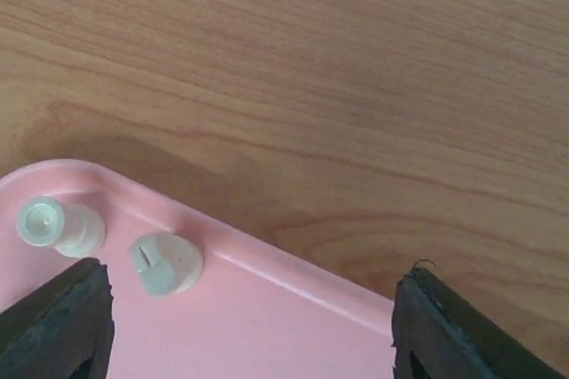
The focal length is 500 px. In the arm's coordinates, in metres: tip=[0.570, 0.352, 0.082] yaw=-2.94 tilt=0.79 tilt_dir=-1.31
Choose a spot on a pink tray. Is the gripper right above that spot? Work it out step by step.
Pink tray: at (273, 339)
Where the gripper would land: (268, 291)
Error right in the image ≈ 0.001 m
Error up in the image ≈ -0.014 m
Image right, in the arm's axes = (cos(yaw), sin(yaw)) = (cos(-2.94), sin(-2.94)) = (-0.980, -0.200)
Image up, in the arm's axes = (-sin(yaw), cos(yaw)) = (0.200, -0.980)
Move = error right × image right + error up × image up = 0.001 × (-0.980, -0.200) + (-0.014) × (0.200, -0.980) = (-0.004, 0.014) m
Target = tip + move = (0.570, 0.352) + (-0.004, 0.014) = (0.566, 0.366) m
Distance to move = √((-0.004)² + 0.014²) = 0.015 m
Lined up (within 0.02 m)? 0.015 < 0.02, so yes
